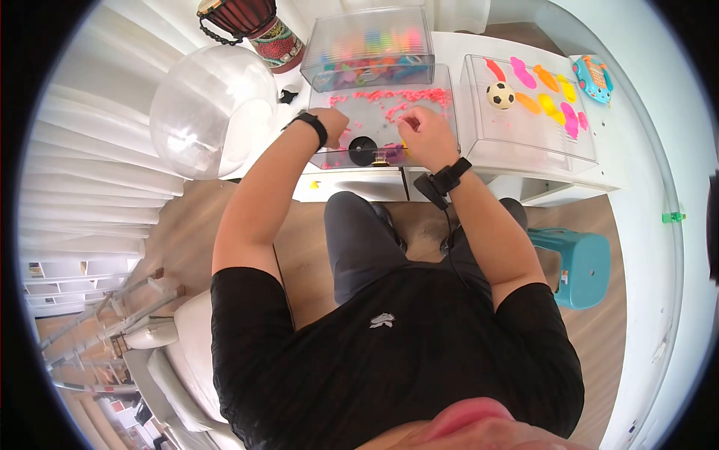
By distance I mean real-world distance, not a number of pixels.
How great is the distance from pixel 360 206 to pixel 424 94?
0.378 m

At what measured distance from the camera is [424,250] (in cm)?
112.5

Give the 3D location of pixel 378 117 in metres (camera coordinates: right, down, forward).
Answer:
(0.015, -0.282, 0.541)

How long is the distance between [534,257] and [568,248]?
0.601 metres

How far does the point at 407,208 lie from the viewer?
1.196 meters

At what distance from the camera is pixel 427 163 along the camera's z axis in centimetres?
35.4

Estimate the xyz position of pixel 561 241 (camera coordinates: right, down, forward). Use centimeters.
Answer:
(75.7, 5.3, 69.7)

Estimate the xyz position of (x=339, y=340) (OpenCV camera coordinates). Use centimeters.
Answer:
(-4.0, 13.4, 25.4)

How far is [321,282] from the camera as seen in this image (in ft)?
4.373

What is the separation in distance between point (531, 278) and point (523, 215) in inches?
16.00

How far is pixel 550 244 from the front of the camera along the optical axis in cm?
73.6

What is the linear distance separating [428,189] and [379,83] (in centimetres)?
36.8

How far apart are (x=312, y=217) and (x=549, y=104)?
4.003 ft

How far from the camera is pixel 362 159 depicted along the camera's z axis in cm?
52.2

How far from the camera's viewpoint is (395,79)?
1.752 feet

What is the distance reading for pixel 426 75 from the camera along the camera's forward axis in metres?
0.514

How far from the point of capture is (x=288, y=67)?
0.584 meters
